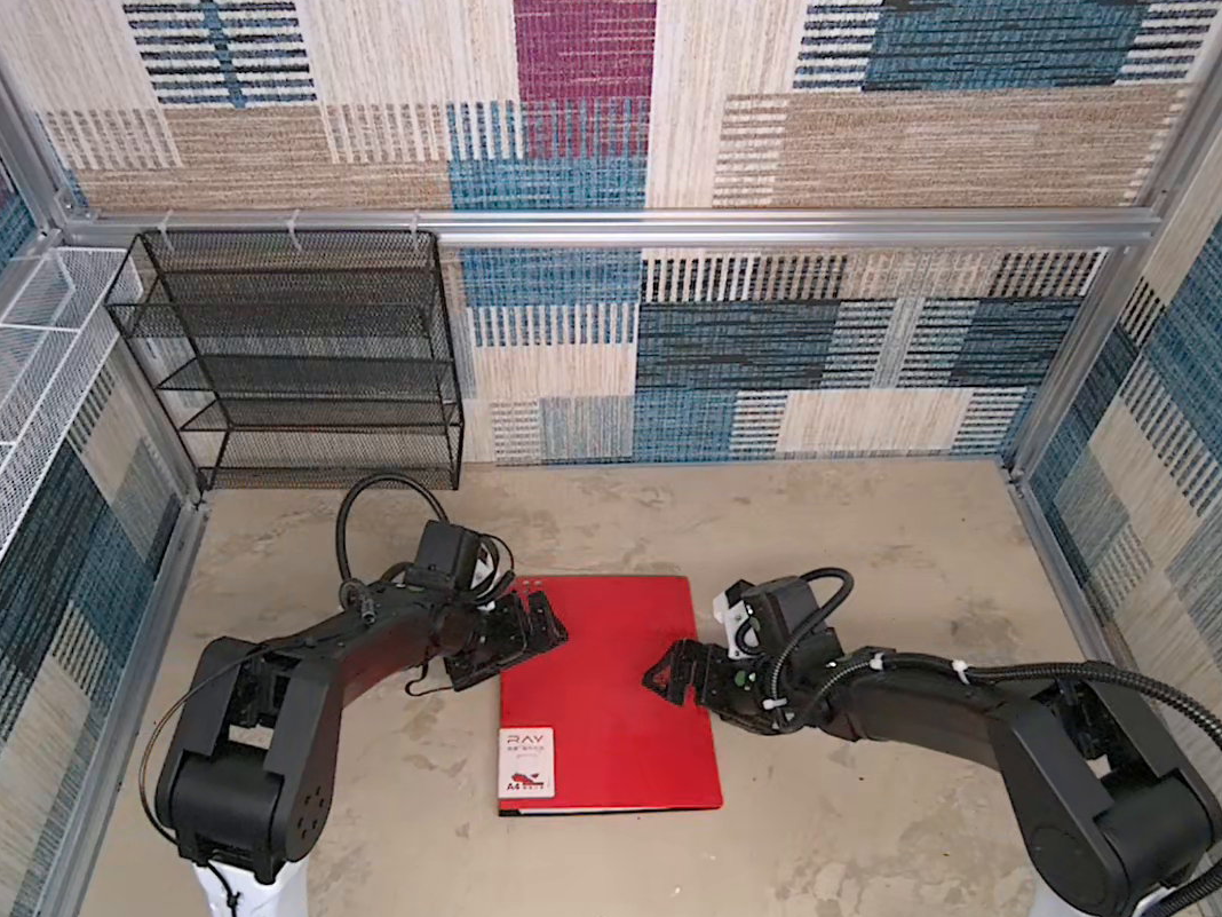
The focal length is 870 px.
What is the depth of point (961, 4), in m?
0.811
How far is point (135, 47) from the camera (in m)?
0.824
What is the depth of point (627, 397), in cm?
118.9
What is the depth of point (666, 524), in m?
1.188
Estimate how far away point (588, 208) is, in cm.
96.5
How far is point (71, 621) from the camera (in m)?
0.985
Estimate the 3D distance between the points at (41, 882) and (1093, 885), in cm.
97.3
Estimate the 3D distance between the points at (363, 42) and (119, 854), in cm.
84.5
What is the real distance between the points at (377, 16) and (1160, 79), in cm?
77.5
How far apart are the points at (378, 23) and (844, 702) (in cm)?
74.2
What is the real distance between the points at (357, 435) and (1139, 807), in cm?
100.5
